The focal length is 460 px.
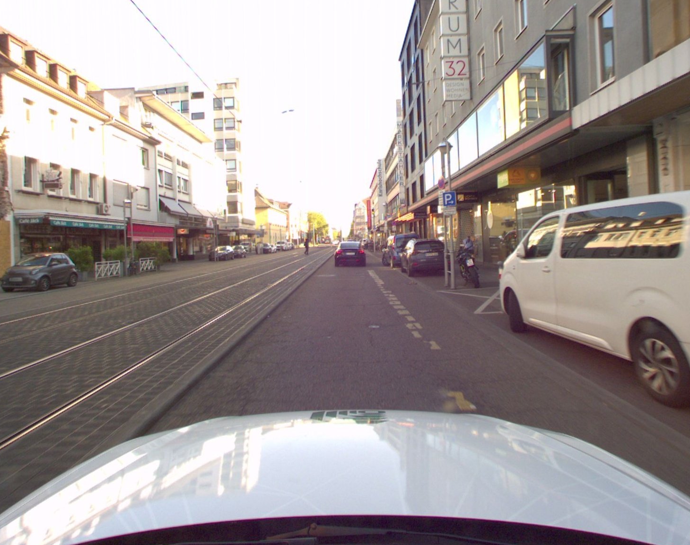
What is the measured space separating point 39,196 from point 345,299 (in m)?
21.1

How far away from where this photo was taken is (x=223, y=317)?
9108 mm

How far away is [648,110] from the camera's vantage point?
26.7 feet

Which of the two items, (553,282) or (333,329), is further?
(333,329)

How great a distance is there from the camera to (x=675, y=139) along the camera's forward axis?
28.5 feet

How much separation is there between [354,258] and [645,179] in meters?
17.3

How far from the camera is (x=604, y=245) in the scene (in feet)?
15.8

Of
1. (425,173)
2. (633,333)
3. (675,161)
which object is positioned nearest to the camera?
(633,333)

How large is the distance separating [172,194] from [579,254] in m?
43.6

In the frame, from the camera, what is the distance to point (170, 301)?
40.0ft

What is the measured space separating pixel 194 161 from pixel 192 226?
10.9m

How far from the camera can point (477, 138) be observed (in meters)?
19.1

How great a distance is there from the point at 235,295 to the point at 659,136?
10663 millimetres

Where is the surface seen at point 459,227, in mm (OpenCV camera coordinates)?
(6611, -2618, 26526)

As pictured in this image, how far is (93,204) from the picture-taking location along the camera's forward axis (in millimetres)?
29448

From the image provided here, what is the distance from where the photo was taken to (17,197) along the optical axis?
22646 millimetres

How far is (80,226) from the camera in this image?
25168 millimetres

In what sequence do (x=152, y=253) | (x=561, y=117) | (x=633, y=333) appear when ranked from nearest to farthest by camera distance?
1. (x=633, y=333)
2. (x=561, y=117)
3. (x=152, y=253)

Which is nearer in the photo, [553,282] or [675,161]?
[553,282]

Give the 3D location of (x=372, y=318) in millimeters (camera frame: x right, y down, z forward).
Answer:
(532, 872, 9126)

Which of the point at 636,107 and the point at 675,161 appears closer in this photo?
the point at 636,107

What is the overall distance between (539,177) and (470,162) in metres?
6.63

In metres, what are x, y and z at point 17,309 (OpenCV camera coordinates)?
(-9.17, 0.98, 12.87)
